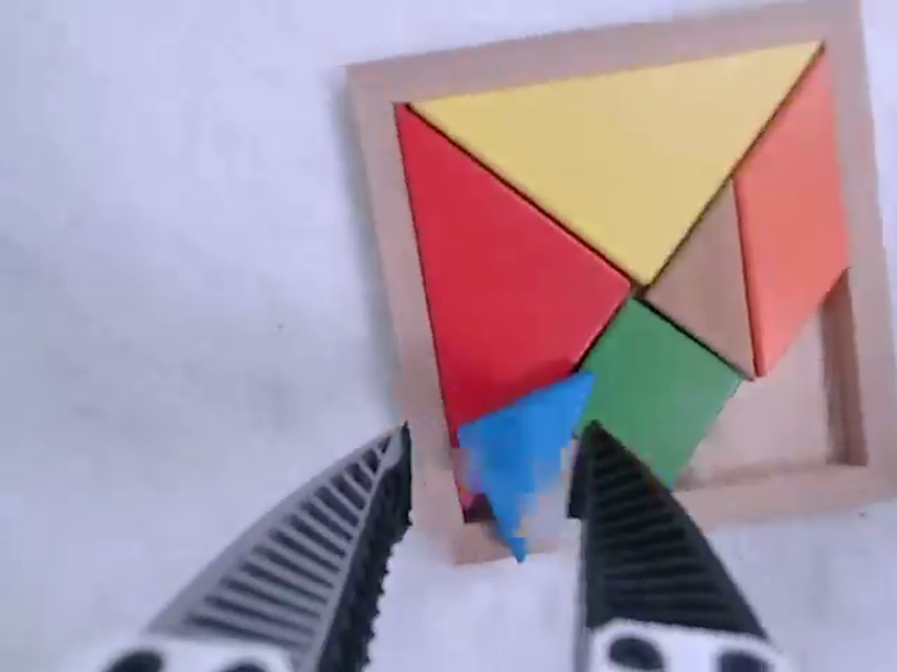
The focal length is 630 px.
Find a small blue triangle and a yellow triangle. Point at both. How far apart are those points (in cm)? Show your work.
Small blue triangle: pixel (526, 448), depth ≈ 13.6 cm
Yellow triangle: pixel (617, 156), depth ≈ 14.7 cm
Offset in the image plane ≈ 7.0 cm
Depth offset = 14.7 − 13.6 = 1.1 cm
Total distance = √(offset in the image plane² + depth offset²) = √(7.0² + 1.1²) = 7.1 cm
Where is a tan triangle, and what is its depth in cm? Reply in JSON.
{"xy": [708, 287], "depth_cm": 15.1}
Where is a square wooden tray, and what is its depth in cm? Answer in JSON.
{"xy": [398, 252], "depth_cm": 14.9}
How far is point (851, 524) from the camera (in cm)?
16.8
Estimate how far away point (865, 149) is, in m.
0.151
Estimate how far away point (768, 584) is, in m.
0.168
